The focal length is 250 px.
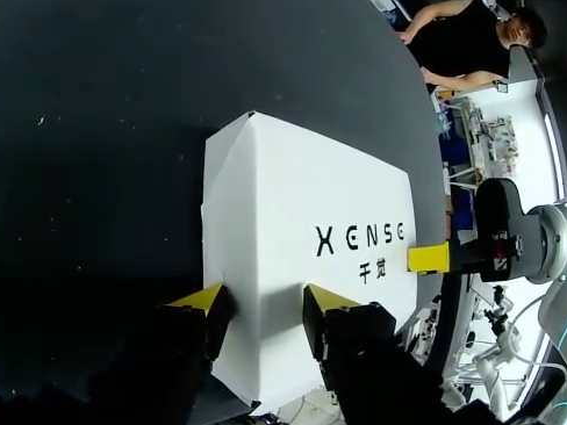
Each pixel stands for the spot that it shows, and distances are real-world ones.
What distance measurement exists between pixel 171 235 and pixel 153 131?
0.054 metres

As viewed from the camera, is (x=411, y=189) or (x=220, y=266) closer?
(x=220, y=266)

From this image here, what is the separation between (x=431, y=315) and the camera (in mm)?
3010

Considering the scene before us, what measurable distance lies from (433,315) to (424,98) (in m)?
3.654

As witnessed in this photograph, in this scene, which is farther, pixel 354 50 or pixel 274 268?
pixel 354 50

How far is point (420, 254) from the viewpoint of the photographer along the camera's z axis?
204mm

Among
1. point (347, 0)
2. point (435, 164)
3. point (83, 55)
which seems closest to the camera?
point (83, 55)

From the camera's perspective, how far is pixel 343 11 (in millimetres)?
272

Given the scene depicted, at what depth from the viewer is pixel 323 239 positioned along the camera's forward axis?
125 mm

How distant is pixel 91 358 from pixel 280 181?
13.2 cm

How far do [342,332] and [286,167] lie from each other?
75 mm

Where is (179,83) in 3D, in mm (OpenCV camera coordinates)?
(-59, -74, 117)

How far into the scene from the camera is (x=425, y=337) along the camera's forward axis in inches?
119.83

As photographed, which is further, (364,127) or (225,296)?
(364,127)

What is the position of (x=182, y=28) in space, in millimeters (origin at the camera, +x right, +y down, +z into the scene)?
(-63, -119, 116)

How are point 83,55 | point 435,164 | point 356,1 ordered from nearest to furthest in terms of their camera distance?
point 83,55, point 356,1, point 435,164

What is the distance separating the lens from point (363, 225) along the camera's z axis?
6.00 inches

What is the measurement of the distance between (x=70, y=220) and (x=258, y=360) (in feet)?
0.346

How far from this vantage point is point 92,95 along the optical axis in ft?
0.275

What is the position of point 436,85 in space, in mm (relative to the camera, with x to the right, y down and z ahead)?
(817, -644, 976)

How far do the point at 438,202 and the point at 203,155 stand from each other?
1.787 ft

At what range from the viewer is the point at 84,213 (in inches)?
3.32

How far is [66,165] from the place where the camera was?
7.8cm
